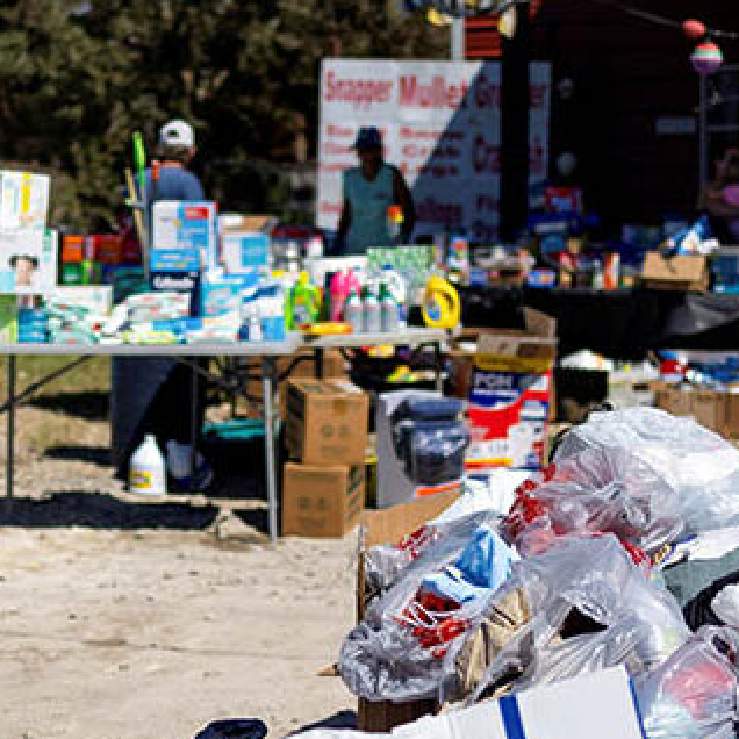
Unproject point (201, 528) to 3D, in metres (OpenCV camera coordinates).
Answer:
(-0.80, 0.76, 7.84)

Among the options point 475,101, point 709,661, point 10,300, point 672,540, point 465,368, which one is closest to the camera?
point 709,661

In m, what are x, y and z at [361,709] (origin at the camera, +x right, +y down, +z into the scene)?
(-0.02, 0.78, 3.81)

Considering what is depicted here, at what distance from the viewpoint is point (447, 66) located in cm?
1556

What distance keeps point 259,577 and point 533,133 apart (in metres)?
9.28

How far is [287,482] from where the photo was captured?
761cm

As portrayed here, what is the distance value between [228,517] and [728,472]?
160 inches

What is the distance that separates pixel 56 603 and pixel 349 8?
18358 mm

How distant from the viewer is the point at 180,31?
72.8 feet

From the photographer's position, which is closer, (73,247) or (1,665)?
(1,665)

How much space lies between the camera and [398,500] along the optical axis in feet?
26.0

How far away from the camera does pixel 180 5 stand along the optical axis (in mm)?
22143

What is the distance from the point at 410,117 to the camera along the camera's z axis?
614 inches

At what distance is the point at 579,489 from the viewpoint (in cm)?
411

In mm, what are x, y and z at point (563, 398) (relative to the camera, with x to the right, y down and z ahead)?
(1182, 178, 10220)

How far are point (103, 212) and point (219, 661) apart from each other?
1594 cm

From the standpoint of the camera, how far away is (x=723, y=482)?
4249 millimetres

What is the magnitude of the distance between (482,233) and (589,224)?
1089 millimetres

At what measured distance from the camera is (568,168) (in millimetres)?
15437

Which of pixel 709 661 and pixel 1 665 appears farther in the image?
pixel 1 665

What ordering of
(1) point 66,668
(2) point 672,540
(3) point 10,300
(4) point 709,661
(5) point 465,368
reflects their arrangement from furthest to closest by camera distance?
(5) point 465,368
(3) point 10,300
(1) point 66,668
(2) point 672,540
(4) point 709,661

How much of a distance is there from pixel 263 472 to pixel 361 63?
7659mm

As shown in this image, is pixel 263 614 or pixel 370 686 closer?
pixel 370 686
